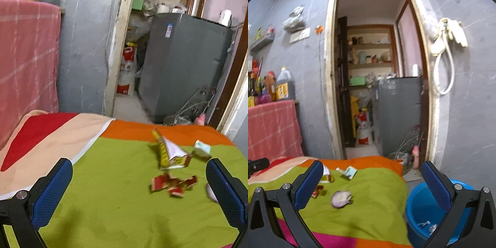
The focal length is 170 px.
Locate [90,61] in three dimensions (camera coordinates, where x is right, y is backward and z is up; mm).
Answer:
(-135, -611, 244)

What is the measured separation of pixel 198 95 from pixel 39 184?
1223 millimetres

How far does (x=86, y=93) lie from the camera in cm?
68.9

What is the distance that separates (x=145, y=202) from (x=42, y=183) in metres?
0.165

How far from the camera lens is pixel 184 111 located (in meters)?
1.152

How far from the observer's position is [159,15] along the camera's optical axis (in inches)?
42.77

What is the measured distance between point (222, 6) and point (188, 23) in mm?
603

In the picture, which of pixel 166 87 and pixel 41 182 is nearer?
pixel 41 182

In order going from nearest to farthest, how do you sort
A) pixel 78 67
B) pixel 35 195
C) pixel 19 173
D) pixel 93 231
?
pixel 35 195 → pixel 93 231 → pixel 19 173 → pixel 78 67

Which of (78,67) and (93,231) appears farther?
(78,67)

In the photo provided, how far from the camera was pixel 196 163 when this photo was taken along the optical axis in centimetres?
27.9

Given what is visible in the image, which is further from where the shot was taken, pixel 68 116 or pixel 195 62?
pixel 195 62

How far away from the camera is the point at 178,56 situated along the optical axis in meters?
0.978

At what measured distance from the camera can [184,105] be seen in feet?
3.847

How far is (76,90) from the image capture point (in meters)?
0.673

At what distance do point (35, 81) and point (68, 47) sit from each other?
269 mm

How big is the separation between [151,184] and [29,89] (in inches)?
13.28

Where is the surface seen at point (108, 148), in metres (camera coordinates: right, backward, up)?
(-0.027, -0.277, -0.042)

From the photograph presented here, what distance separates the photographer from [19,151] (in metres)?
0.223

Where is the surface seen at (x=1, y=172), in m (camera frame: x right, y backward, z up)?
(-0.175, -0.180, -0.071)

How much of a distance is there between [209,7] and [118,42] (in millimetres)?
1343

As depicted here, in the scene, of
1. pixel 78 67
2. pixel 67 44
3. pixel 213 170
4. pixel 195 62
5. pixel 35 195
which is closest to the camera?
pixel 35 195

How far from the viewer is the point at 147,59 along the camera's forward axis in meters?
1.350
